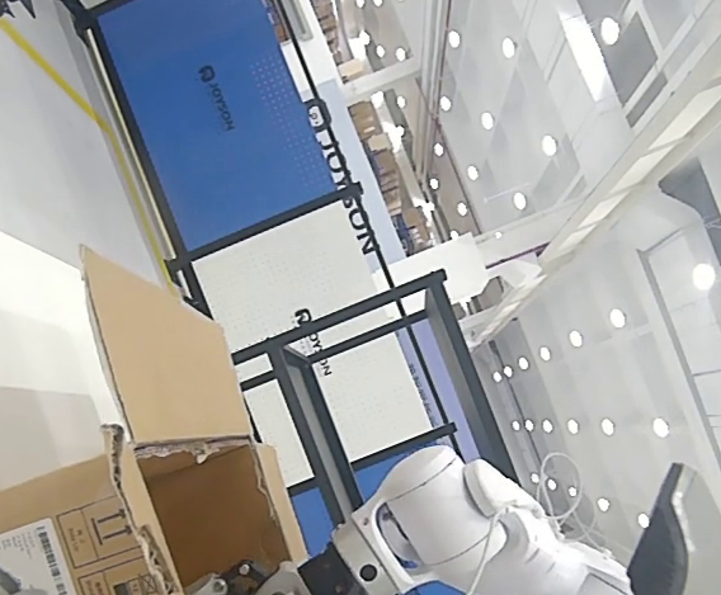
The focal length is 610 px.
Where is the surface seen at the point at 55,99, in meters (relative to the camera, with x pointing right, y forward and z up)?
(-1.368, 2.971, 0.874)

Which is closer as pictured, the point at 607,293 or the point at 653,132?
the point at 653,132

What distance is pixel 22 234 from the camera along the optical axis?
6.877ft

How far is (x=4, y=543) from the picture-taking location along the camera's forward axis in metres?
0.287

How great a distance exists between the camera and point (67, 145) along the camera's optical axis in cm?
289.1

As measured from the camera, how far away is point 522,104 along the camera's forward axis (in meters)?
5.993

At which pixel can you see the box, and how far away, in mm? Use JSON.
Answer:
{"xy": [168, 374], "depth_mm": 430}

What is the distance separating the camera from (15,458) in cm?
49.3

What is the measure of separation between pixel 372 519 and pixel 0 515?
10.64 inches

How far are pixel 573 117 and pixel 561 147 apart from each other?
407mm

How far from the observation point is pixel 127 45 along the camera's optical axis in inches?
152.20

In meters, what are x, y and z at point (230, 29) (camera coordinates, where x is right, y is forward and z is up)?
(-0.729, 3.815, 1.476)

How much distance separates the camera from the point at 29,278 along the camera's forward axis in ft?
2.157

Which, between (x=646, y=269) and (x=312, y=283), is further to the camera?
(x=646, y=269)

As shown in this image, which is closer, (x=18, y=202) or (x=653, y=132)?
(x=18, y=202)

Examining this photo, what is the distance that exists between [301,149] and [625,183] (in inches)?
116.89

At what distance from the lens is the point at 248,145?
12.072ft

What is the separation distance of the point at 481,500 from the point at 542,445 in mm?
6274
